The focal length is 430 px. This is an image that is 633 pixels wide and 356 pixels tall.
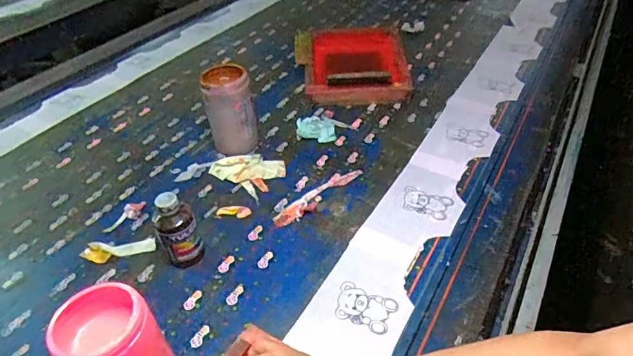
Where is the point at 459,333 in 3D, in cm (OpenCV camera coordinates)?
(19.6, 21.3, 59.3)

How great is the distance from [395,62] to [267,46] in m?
0.413

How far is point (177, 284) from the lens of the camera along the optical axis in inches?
26.40

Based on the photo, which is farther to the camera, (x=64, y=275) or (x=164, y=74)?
(x=164, y=74)

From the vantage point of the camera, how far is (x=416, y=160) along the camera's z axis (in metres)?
0.857

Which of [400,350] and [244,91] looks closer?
[400,350]

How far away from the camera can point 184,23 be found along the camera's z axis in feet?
4.543

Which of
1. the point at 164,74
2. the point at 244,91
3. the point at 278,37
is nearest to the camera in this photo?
the point at 244,91

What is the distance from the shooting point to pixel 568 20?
1.432 metres

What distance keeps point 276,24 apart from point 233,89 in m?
0.687

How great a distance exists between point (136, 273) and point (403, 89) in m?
0.682

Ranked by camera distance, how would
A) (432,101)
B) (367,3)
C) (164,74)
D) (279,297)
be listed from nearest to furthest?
1. (279,297)
2. (432,101)
3. (164,74)
4. (367,3)

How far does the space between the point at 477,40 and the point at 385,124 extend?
541 millimetres

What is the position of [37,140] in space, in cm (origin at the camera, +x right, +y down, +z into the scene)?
(-63.4, -8.6, 98.2)

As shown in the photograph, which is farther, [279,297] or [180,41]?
[180,41]

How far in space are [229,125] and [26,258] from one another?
41.4 cm

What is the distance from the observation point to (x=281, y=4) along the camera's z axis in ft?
4.767

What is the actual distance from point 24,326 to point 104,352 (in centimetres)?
30.9

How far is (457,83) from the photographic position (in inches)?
43.15

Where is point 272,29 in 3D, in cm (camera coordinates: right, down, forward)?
(-14.0, -47.3, 137.3)

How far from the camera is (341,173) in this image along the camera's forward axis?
0.843 m

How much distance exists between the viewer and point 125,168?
0.880 metres

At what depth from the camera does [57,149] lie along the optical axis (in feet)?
3.097
